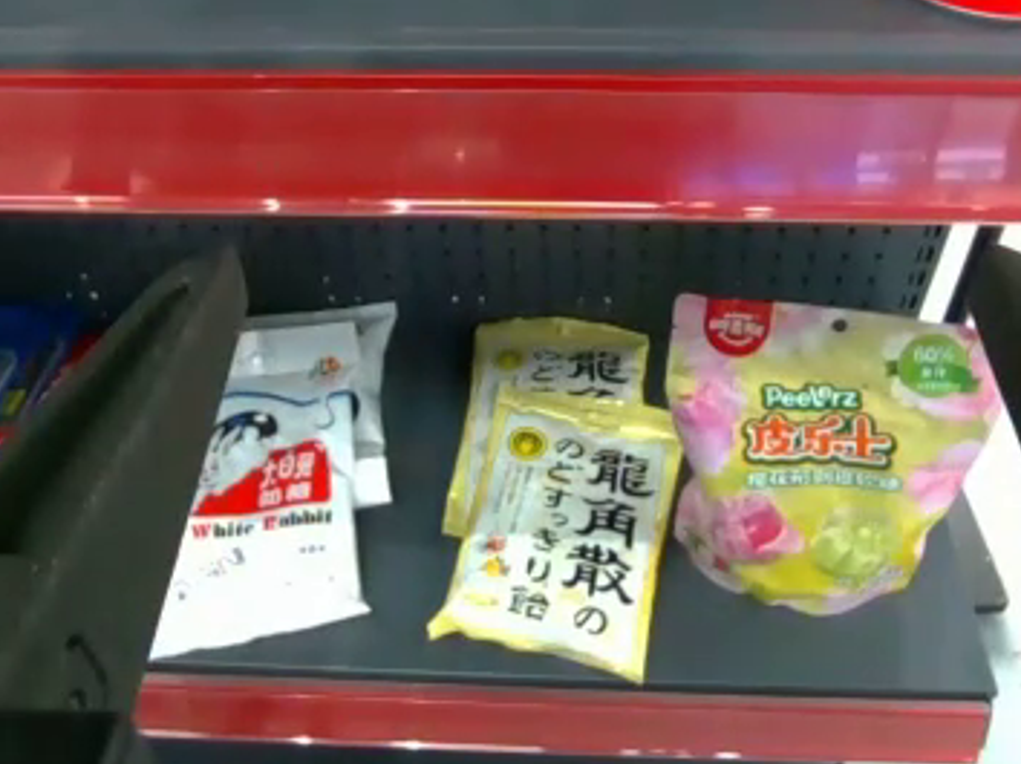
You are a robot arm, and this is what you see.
Q: Would the white packet at <266, 566> get closer to the centre if the camera's view shifted right?
a. no
b. yes
A: a
Q: With a horizontal ruler's zero at the left edge of the photo, which has the larger reading, the white packet at <266, 566> or the yellow packet at <581, 468>?
a. the white packet
b. the yellow packet
A: b
